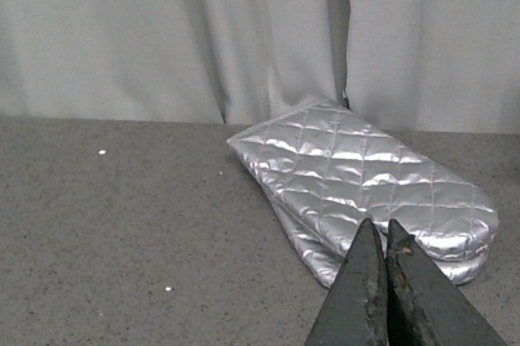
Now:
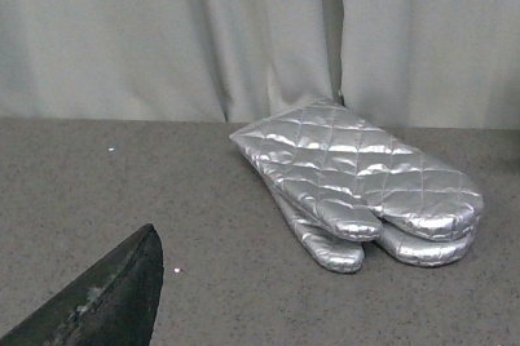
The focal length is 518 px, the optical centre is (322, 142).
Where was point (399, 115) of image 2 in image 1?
[406, 119]
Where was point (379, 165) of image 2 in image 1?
[386, 175]
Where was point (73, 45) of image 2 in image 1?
[62, 41]
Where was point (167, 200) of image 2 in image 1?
[159, 210]
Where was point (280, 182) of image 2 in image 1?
[279, 193]
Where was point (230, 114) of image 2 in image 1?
[228, 115]
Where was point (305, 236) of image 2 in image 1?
[307, 253]
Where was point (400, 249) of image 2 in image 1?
hidden
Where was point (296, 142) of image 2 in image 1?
[298, 148]
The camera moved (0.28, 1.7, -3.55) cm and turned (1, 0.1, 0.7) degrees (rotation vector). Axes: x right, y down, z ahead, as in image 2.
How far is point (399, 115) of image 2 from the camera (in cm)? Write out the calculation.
Same point in image 1: (406, 119)
Lens distortion: small
With the camera's turn undone = (406, 119) rotated by (-1, -0.1, -0.7) degrees = (405, 127)
Disparity in y = 127 - 115 = 12 px
Pixels from centre = 127 - 142 = -15 px
Depth = (focal length * move down - pixels from centre * move ahead) / disparity = (518 * 1.7 - (-15) * (-3.55)) / 12 = (880.6 - 53.25) / 12 = 827.35 / 12 = 68.9 cm
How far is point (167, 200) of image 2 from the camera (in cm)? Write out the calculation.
Same point in image 1: (159, 210)
Lens distortion: small
With the camera's turn undone = (159, 210) rotated by (-1, -0.1, -0.7) degrees = (159, 221)
Disparity in y = 221 - 200 = 21 px
Pixels from centre = 221 - 142 = 79 px
Depth = (focal length * move down - pixels from centre * move ahead) / disparity = (518 * 1.7 - 79 * (-3.55)) / 21 = (880.6 - (-280.45)) / 21 = 1161.05 / 21 = 55.3 cm
